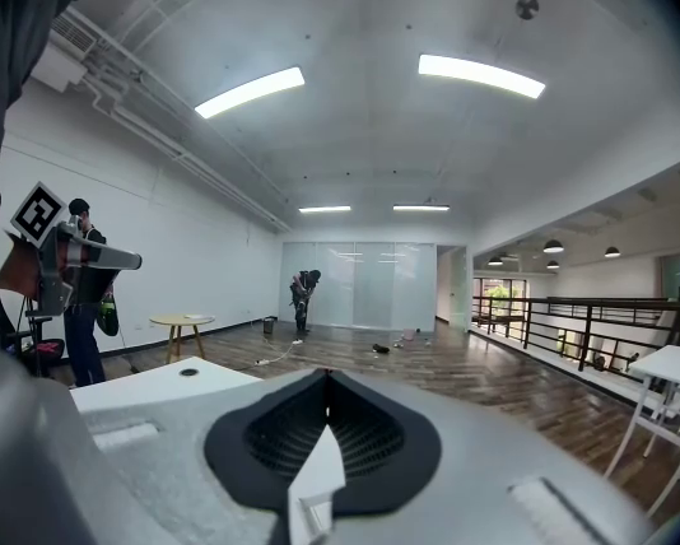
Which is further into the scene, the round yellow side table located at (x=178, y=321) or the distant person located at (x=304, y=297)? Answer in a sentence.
I think the distant person.
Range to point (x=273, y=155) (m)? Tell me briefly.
Maybe 3.3 m.
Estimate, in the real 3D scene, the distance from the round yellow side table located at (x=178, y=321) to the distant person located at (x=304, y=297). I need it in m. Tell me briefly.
Looks like 2.7 m.
